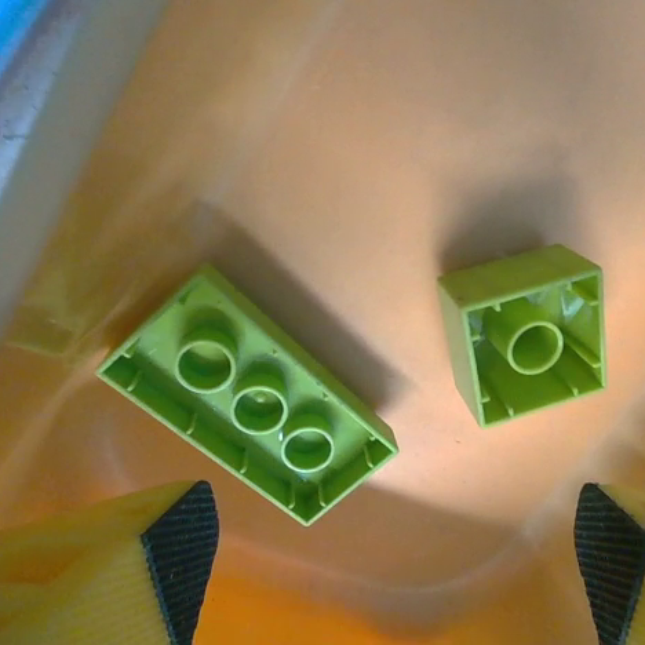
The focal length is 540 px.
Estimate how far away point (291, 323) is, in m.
0.131
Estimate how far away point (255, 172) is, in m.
0.116
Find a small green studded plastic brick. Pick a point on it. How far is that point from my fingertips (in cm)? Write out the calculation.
Where the fingertips would meet: pixel (395, 510), depth ≈ 9.3 cm
Small green studded plastic brick: pixel (210, 365), depth ≈ 11.9 cm
Forward = object depth − fingertip depth = 11.9 − 9.3 = 2.6 cm
Right of the fingertips ≈ -4.1 cm
Down from the fingertips ≈ -2.3 cm
Straight-line distance = √(forward² + right² + down²) = √(2.6² + (-4.1)² + (-2.3)²) = 5.4 cm
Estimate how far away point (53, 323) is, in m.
0.119
